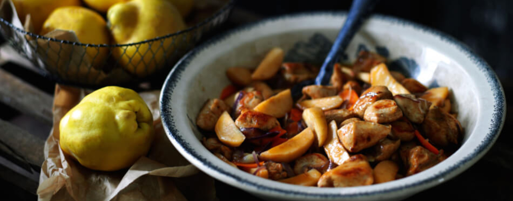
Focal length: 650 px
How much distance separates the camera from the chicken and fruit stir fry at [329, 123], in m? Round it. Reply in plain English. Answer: Looking through the camera, the chicken and fruit stir fry at [329, 123] is about 0.58 m away.
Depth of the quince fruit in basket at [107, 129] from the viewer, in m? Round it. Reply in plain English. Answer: Looking through the camera, the quince fruit in basket at [107, 129] is about 0.54 m away.
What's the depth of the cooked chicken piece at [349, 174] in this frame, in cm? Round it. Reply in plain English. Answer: The cooked chicken piece at [349, 174] appears at a camera distance of 51 cm.
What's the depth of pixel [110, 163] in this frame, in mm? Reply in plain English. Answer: Seen from the camera, pixel [110, 163] lies at a depth of 560 mm.
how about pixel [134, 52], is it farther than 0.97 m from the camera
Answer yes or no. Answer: no
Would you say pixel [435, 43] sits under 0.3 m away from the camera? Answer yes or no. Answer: no
